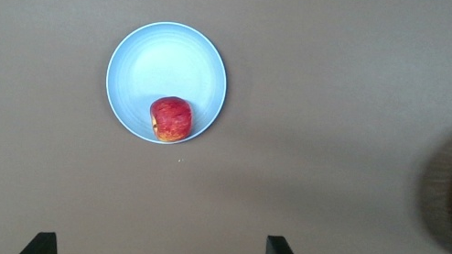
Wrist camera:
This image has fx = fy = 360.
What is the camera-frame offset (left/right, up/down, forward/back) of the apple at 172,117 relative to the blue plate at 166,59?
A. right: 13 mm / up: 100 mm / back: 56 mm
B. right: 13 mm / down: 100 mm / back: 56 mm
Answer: B
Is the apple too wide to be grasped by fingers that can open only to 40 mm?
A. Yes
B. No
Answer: A
